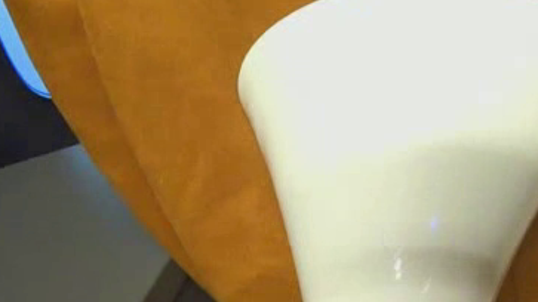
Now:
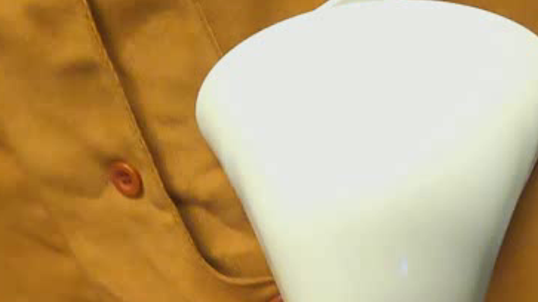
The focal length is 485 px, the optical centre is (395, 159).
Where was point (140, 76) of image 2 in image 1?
out of view
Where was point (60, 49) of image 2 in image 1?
out of view
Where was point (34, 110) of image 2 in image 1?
out of view
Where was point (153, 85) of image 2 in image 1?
out of view
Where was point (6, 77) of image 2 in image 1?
out of view
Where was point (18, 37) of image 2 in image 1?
out of view
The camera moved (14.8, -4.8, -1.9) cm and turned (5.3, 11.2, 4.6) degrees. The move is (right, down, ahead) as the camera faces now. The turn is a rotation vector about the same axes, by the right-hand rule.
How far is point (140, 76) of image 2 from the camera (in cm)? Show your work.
Match in image 1: out of view, so can't triangulate
Depth ≈ 14.7 cm
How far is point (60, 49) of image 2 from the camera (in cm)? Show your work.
Match in image 1: out of view, so can't triangulate
Depth ≈ 14.0 cm
